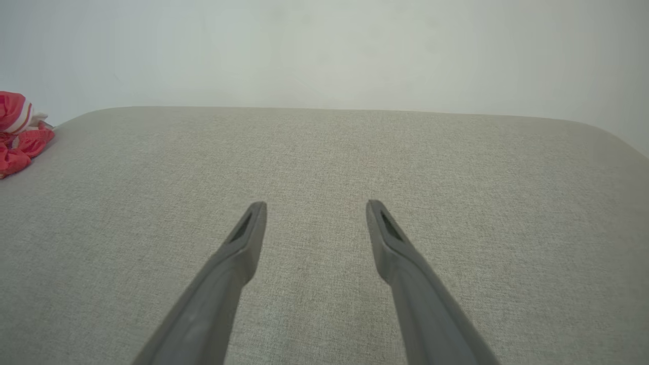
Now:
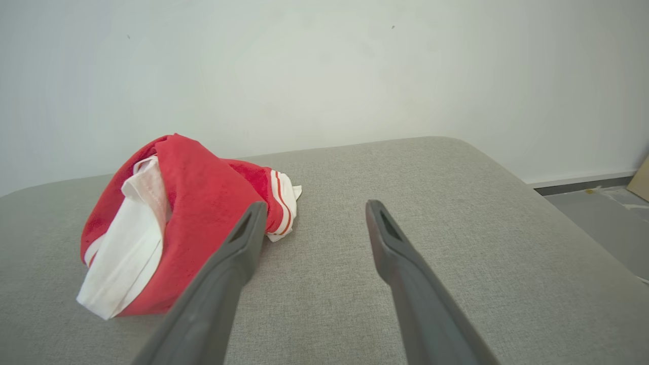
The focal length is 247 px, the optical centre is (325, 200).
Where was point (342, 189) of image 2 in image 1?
[469, 165]
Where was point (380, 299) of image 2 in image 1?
[540, 328]
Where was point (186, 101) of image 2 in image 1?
[276, 35]
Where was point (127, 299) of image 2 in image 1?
hidden
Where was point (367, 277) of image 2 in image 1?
[519, 291]
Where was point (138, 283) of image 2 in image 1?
hidden
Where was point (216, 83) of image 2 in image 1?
[313, 16]
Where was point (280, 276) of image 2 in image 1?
hidden
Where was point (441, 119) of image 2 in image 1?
[577, 102]
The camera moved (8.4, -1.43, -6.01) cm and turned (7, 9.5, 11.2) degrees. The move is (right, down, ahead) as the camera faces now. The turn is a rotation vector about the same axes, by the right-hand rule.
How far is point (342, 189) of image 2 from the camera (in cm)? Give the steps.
Match in image 1: (469, 165)
Lens distortion: small
Without the rotation = (469, 165) rotated by (-7, -9.5, -11.2) degrees = (411, 176)
Shift in x = 411 - 342 = 69 px
Pixels from centre = 411 - 325 = 86 px
Depth = (focal length * move right - pixels from centre * move ahead) / shift = (247 * 8.4 - 86 * (-6.01)) / 69 = (2074.8 - (-516.86)) / 69 = 2591.66 / 69 = 37.6 cm
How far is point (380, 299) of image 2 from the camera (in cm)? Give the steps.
Match in image 1: (540, 328)
Lens distortion: too large to triangulate
Estimated depth ~ 23.7 cm
